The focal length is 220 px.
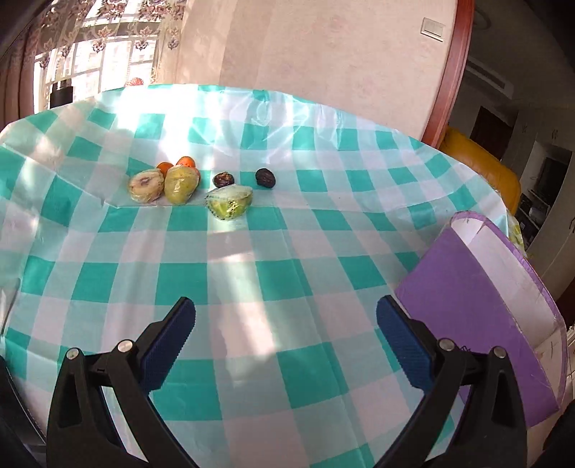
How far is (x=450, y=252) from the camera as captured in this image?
18.4 cm

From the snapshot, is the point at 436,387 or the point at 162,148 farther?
the point at 162,148

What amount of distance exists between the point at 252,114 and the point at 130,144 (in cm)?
24.9

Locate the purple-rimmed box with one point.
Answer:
(478, 298)

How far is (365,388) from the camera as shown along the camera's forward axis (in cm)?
16.2

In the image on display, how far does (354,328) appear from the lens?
0.704 ft

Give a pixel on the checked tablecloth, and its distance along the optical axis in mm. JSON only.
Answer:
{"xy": [251, 273], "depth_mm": 244}

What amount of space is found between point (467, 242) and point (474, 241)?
0.019 m

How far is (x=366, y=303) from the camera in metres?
0.243

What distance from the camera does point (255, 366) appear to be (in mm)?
166

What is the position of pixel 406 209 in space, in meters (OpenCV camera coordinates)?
(0.252, -0.057, 0.416)

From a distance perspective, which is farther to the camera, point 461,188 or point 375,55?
point 375,55

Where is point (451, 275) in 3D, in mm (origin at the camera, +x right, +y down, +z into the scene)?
(172, 40, 182)

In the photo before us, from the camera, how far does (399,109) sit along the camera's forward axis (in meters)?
0.629

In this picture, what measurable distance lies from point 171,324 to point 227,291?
13.9 centimetres

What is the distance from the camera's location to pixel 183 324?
0.092m

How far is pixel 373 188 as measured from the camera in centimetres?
44.7

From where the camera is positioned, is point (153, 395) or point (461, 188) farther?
point (461, 188)

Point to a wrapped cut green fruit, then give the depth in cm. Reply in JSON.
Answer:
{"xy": [229, 201], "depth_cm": 27.4}

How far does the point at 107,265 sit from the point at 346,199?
1.362 ft
